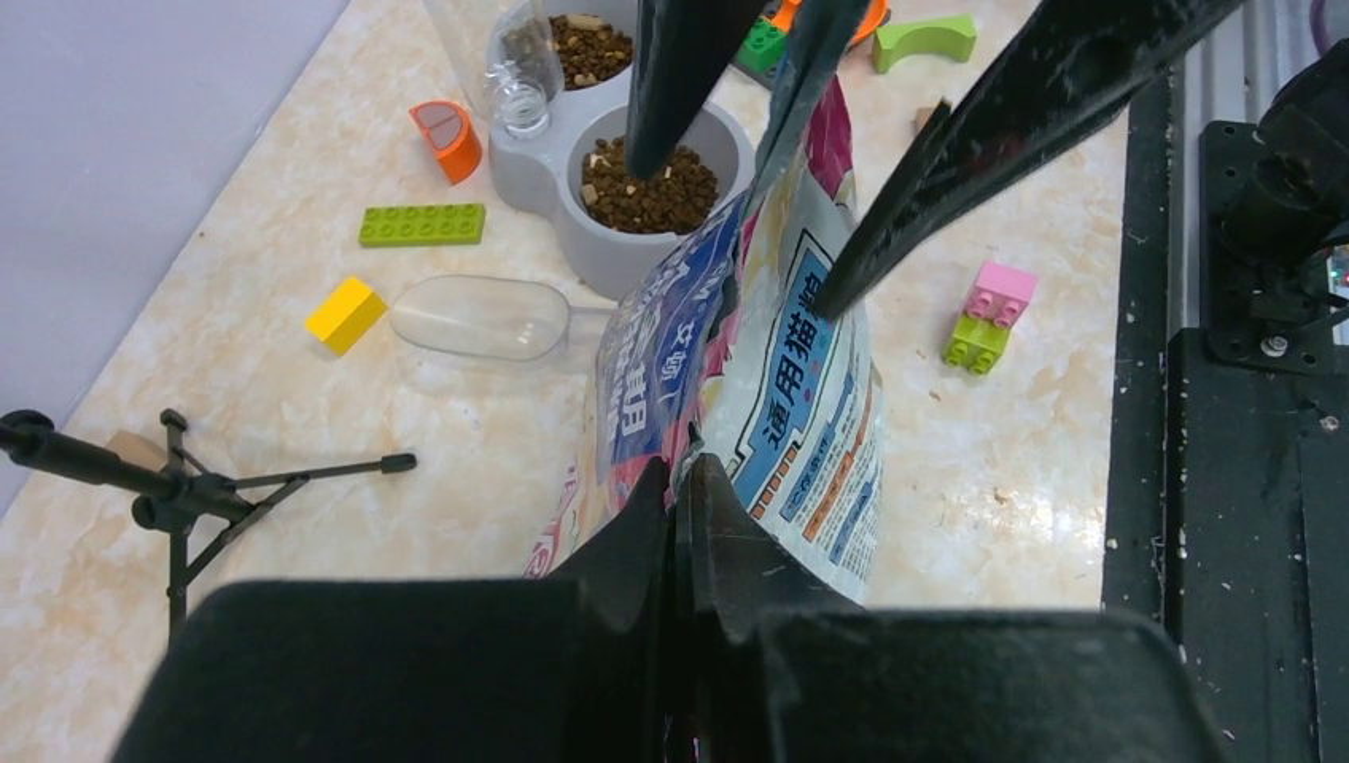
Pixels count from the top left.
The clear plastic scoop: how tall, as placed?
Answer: About 5.5cm.
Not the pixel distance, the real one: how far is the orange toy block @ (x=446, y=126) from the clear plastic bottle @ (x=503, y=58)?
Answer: About 12.4cm.
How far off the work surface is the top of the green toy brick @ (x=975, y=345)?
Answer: About 3.0cm.
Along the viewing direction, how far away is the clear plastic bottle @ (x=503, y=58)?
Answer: About 44.2cm.
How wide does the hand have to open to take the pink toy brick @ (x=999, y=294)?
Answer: About 3.2cm.
